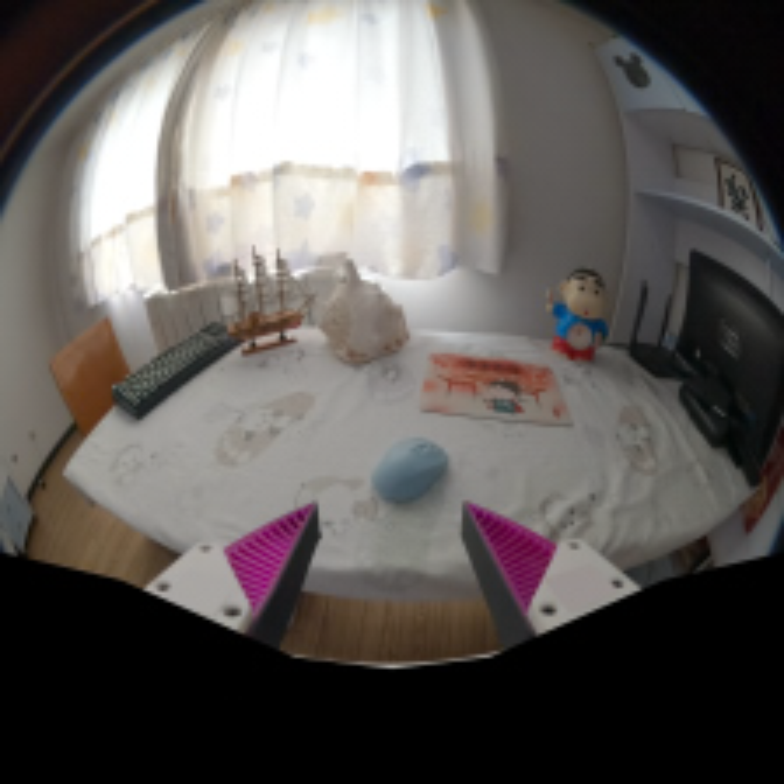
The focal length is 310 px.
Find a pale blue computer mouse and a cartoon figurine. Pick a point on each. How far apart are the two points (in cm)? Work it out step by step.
Pale blue computer mouse: pixel (411, 470), depth: about 33.5 cm
Cartoon figurine: pixel (582, 327), depth: about 57.9 cm
Offset across the image: about 46.6 cm
Depth offset = 57.9 - 33.5 = 24.4 cm
Total distance = sqrt(offset across the image^2 + depth offset^2) = sqrt(46.6^2 + 24.4^2) = 52.6 cm
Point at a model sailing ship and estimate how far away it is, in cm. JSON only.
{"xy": [264, 306], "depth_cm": 60.5}
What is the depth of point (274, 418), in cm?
45.1
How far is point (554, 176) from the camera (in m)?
0.636
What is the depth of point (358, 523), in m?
0.308
